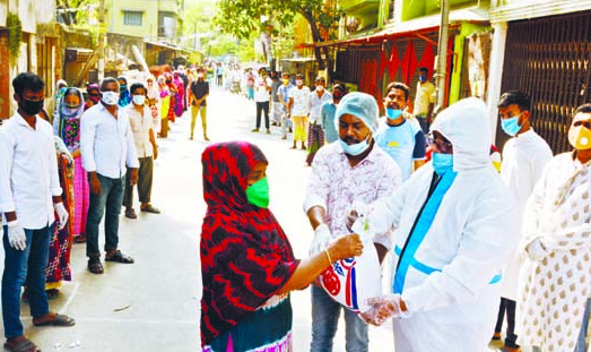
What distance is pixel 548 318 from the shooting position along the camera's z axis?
3330 millimetres

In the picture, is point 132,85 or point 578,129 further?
point 132,85

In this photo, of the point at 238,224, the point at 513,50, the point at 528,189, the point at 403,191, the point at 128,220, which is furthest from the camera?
the point at 513,50

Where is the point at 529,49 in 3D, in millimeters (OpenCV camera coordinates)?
(3688, -1995, 9716)

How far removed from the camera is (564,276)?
129 inches

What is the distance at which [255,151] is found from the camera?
240 cm

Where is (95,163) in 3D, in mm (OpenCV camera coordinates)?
(-1910, -119, 5889)

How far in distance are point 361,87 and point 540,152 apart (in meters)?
18.7

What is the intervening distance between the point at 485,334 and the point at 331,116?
804 cm

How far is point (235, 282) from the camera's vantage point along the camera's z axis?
7.59ft

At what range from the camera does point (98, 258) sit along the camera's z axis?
5906 millimetres

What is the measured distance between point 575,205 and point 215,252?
6.60 ft

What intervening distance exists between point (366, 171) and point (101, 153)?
3392mm

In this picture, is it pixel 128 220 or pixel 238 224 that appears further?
pixel 128 220

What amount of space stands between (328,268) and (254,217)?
0.46 metres

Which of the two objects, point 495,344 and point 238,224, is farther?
point 495,344

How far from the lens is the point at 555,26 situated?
8920mm

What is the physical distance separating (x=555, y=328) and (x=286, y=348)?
1591 millimetres

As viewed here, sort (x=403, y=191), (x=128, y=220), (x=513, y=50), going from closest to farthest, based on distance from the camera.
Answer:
(x=403, y=191) → (x=128, y=220) → (x=513, y=50)

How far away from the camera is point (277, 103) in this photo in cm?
1930

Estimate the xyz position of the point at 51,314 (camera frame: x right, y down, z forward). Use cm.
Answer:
(-182, 103, 459)

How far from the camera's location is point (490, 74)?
10.8 metres

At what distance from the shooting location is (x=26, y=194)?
405 centimetres
